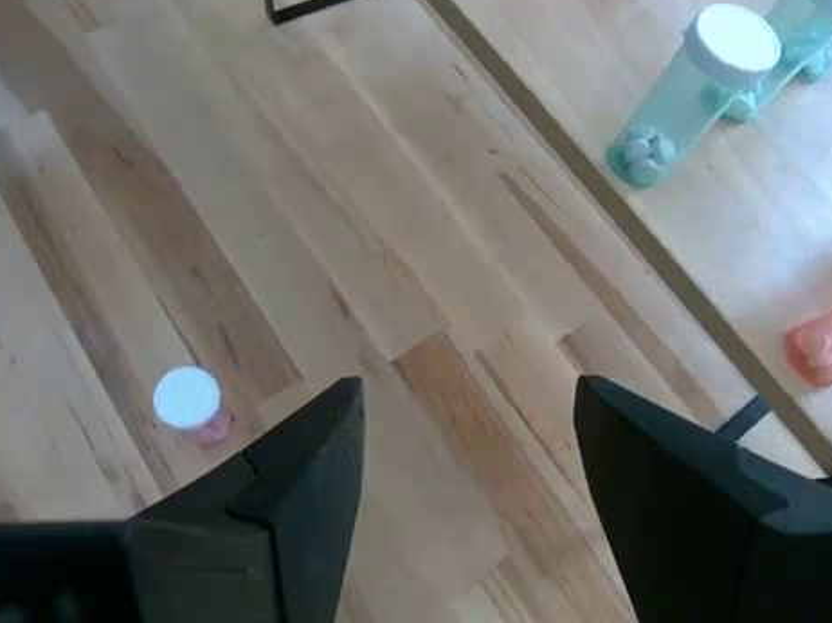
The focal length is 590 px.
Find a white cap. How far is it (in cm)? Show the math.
Pixel: (730, 36)
Edge pixels: (700, 13), (762, 75)
Span in the image = √((762 − 700)² + (75 − 13)²) = 88 px
Real span ≈ 2.5 cm
Depth = focal length × real span / span in the image = 590 × 2.5 / 88 = 16.8 cm
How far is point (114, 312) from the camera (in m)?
0.313
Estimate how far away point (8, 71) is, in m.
0.357
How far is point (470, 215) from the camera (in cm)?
37.6
